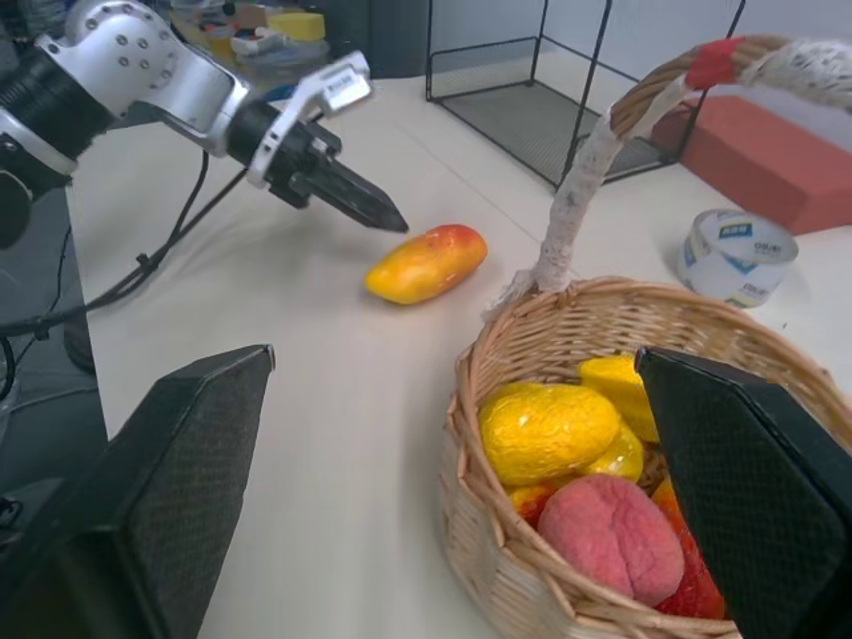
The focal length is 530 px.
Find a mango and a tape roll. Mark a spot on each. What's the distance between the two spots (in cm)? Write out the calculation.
Mango: at (424, 266), depth ≈ 40.3 cm
Tape roll: at (735, 258), depth ≈ 42.9 cm
Gap across the image ≈ 25.7 cm
Depth gap = 42.9 − 40.3 = 2.6 cm
Distance = √(gap across the image² + depth gap²) = √(25.7² + 2.6²) = 25.8 cm
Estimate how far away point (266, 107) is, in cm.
35.6
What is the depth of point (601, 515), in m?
0.221
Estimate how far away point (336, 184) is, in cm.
36.4
